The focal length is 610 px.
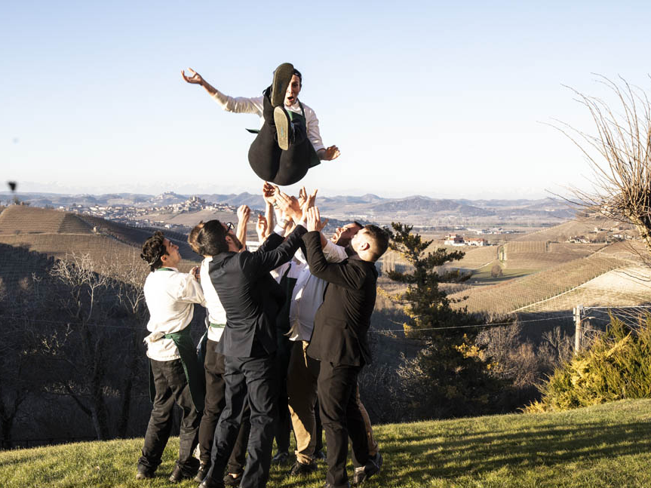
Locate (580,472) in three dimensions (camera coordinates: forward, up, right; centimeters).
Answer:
(605, -227, 253)

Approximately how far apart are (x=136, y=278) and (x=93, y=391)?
56.3 feet

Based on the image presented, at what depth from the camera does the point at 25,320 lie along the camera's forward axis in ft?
127

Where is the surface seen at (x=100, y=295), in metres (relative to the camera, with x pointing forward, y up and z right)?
(46.15, -3.87, -16.96)

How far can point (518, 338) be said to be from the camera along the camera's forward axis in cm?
6412

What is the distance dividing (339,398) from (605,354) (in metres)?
10.5

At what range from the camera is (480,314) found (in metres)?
71.1

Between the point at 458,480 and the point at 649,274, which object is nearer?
the point at 458,480

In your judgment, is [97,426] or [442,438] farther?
[97,426]

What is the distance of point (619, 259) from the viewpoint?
13300 mm

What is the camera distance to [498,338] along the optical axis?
5539 centimetres

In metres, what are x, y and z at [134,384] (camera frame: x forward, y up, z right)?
(36.88, -8.46, -11.51)

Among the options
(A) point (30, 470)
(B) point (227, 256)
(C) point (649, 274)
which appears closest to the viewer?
(B) point (227, 256)

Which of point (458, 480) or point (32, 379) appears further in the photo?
point (32, 379)

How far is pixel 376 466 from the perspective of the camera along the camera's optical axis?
5.74 m

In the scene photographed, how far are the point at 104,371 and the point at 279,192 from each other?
32.3 meters

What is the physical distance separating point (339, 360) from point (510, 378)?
37980 millimetres

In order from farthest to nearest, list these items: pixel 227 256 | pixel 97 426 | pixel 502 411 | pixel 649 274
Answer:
pixel 502 411 → pixel 97 426 → pixel 649 274 → pixel 227 256

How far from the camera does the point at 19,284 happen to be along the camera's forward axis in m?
58.1

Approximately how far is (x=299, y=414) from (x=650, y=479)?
3.48 metres

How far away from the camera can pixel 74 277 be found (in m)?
40.4

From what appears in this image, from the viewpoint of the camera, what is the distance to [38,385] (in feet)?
112

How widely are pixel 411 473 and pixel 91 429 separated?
35.6 meters
